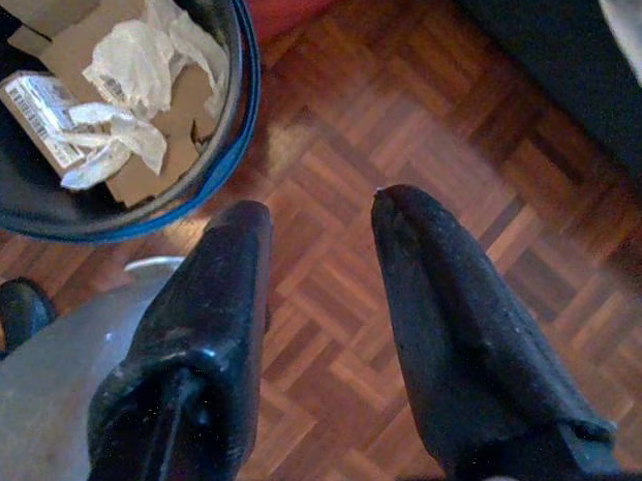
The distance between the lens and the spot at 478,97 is 68.3 cm.
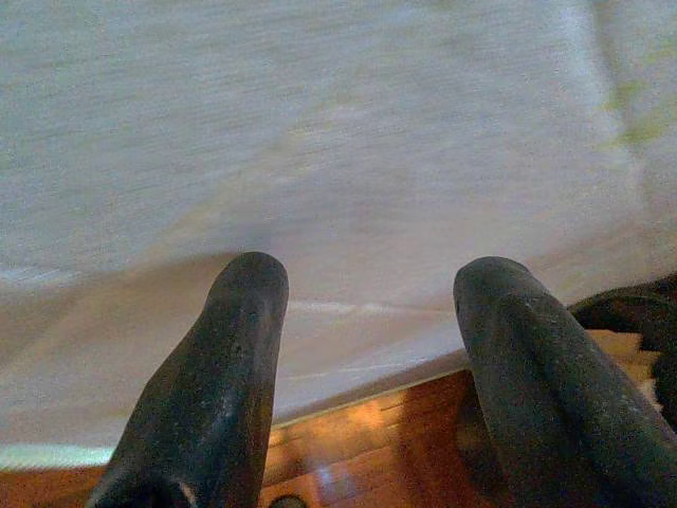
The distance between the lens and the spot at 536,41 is 8.2 cm.
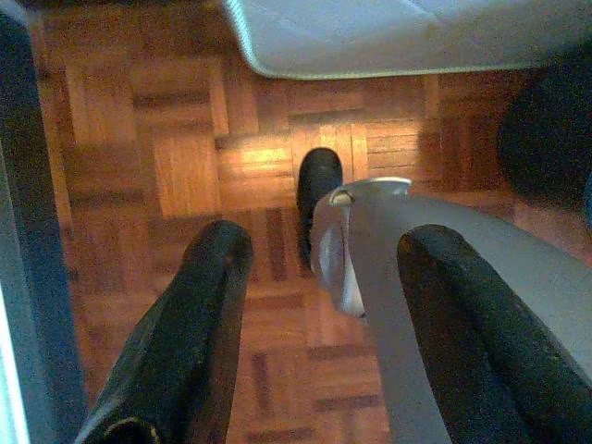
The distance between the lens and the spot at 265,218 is 61.7 cm.
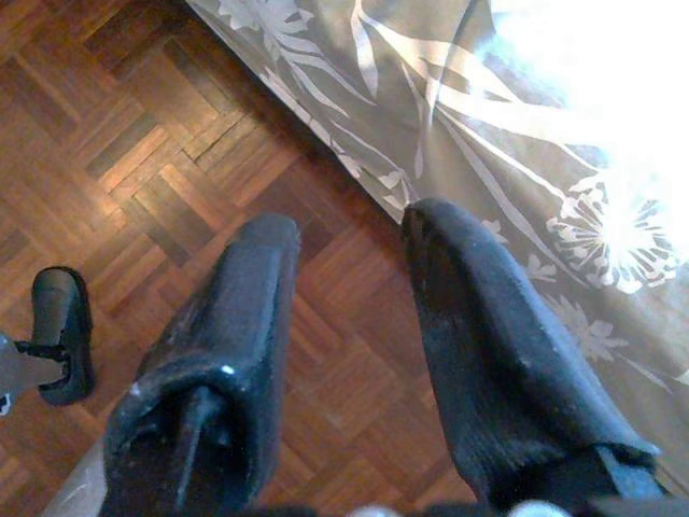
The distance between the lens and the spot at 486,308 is 6.3 cm.
